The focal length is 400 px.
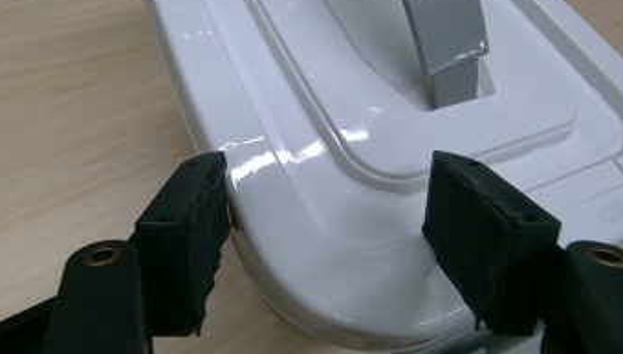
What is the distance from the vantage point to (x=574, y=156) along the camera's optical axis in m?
0.167

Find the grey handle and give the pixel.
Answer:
[437,13]

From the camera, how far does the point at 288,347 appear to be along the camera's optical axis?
0.214m

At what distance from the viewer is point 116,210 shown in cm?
22.9

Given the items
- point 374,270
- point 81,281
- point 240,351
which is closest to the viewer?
point 81,281

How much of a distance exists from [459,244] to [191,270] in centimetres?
5.8

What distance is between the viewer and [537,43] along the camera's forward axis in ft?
0.662

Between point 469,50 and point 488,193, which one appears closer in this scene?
point 488,193

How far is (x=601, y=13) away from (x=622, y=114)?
0.350 m

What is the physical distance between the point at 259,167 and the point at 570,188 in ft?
0.378

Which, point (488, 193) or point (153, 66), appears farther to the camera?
point (153, 66)

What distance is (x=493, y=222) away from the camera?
7.8 centimetres

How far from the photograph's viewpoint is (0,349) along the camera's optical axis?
61 millimetres

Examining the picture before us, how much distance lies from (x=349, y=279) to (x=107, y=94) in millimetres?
241

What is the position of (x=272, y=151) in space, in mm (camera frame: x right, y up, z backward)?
(-12, 8, -123)

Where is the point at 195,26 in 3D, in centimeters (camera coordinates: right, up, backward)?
(-4.6, 5.9, -15.2)

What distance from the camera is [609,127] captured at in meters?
0.179

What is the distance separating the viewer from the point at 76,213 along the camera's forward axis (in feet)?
0.731
